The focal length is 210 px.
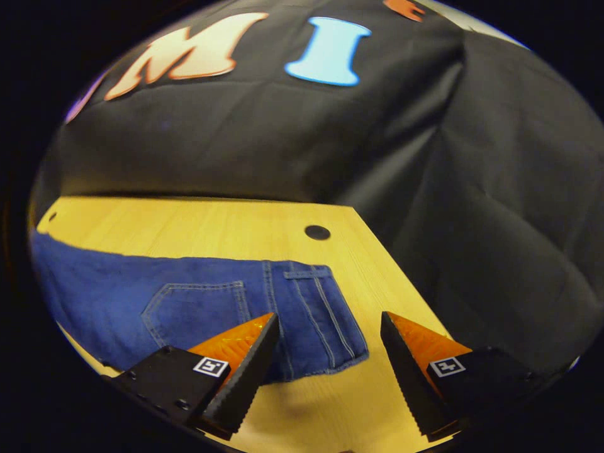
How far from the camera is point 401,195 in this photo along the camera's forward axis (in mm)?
576

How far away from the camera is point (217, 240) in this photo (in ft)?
1.072

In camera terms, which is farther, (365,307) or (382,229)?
(382,229)

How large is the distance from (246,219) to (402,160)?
45.9 centimetres

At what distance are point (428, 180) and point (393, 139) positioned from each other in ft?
0.675

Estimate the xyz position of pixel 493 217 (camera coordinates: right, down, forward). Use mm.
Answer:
(520, -34, 363)

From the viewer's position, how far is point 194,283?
22.6 centimetres

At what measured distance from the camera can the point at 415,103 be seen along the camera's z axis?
15.35 inches

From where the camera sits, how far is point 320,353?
6.55 inches

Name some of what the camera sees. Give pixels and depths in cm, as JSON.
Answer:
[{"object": "waist", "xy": [326, 314], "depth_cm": 21.2}, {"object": "back pocket", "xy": [194, 308], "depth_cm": 19.4}]

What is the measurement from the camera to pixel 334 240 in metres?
0.394

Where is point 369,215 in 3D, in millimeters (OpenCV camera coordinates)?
(206, -40, 596)

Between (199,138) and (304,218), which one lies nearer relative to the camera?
(199,138)

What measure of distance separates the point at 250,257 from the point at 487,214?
1.990ft

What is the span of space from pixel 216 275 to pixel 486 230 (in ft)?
2.112

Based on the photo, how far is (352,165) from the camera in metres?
0.482

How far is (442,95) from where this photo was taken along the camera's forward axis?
370mm

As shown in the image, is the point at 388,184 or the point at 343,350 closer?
the point at 343,350
